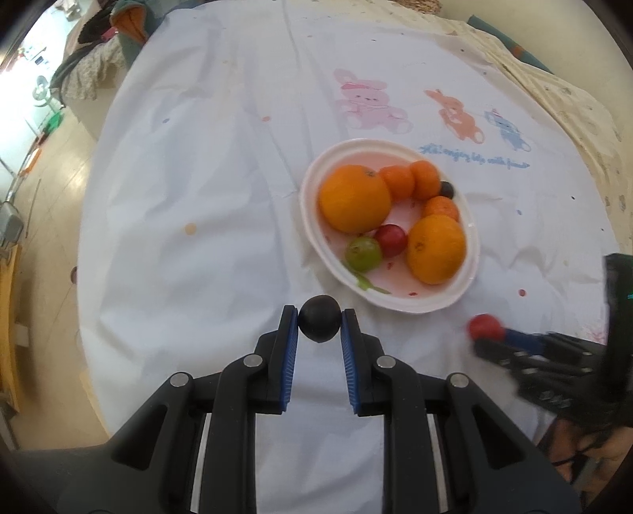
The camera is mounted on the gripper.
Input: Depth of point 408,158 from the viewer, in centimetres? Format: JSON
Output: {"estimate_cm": 26.5}
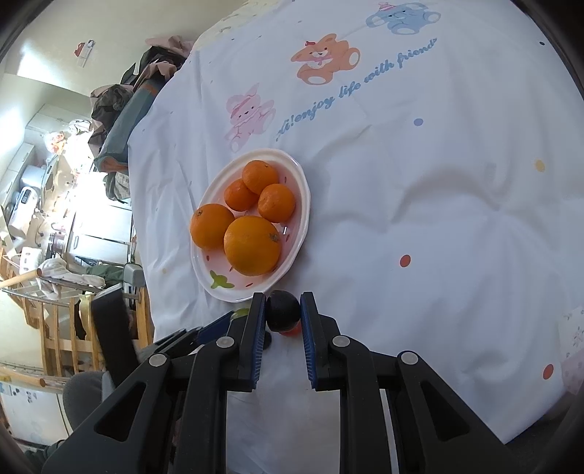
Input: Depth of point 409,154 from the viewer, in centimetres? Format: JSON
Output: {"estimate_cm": 16.9}
